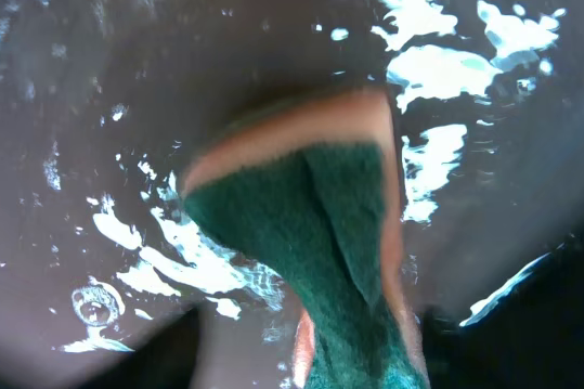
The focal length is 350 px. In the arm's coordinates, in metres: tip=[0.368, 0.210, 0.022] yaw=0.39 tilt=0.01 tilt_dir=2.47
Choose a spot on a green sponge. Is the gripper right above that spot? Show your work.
Green sponge: at (311, 248)
Going straight down, the gripper lands at: (307, 319)
Offset right in the picture: about 0.001 m
Offset up in the picture: about 0.022 m
Picture right, in the arm's axes = (cos(yaw), sin(yaw)) = (cos(0.39), sin(0.39)) = (0.925, 0.380)
Picture up, in the arm's axes = (-sin(yaw), cos(yaw)) = (-0.380, 0.925)
Move = offset right * picture right + offset up * picture up = 0.001 * (0.925, 0.380) + 0.022 * (-0.380, 0.925) = (-0.007, 0.021) m
New position = tip + move = (0.368, 0.210) + (-0.007, 0.021) = (0.361, 0.231) m
Distance to move = sqrt((-0.007)^2 + 0.021^2) = 0.022 m
Lined up (within 0.02 m)? 0.022 >= 0.02, so no
